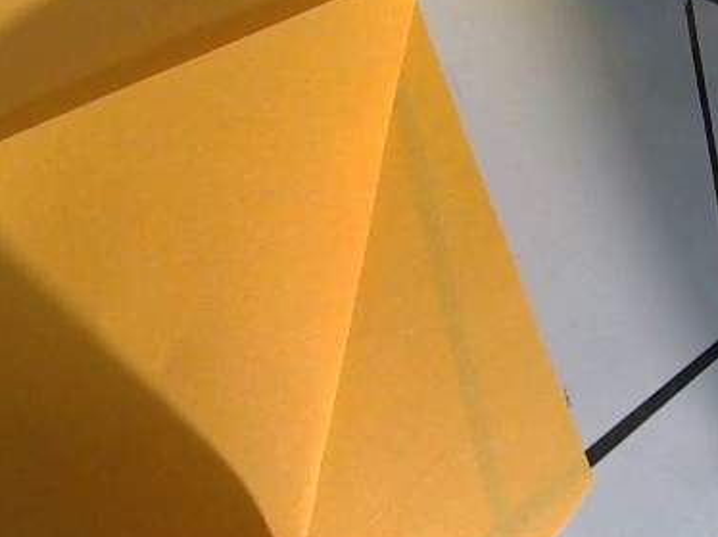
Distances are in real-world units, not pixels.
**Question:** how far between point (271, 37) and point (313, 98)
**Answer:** approx. 0.9 cm

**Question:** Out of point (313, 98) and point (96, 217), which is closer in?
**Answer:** point (96, 217)

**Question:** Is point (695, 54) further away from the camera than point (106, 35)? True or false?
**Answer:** true

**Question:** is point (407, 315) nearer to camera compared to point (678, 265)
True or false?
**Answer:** true

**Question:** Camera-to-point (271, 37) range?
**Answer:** approx. 9.3 cm

